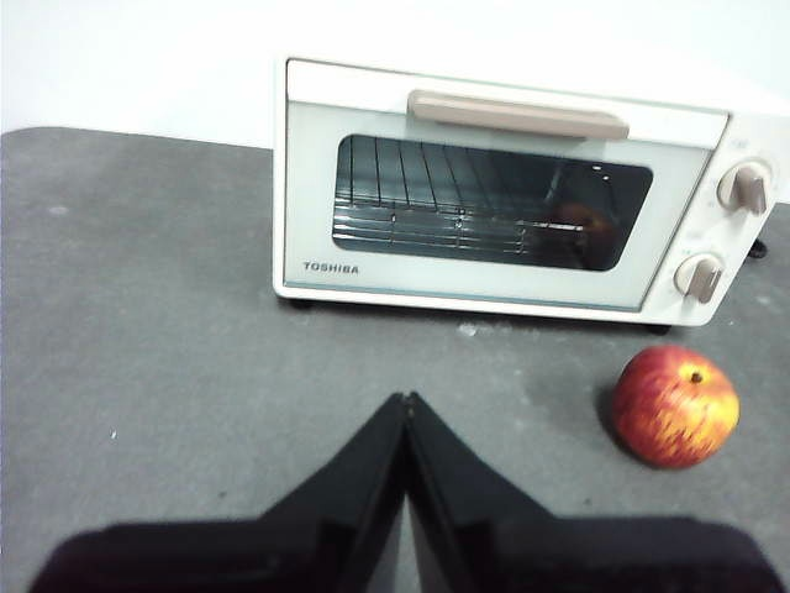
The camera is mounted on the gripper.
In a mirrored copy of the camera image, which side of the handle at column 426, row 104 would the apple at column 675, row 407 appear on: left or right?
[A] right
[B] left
B
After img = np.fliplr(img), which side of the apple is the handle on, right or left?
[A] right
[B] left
A
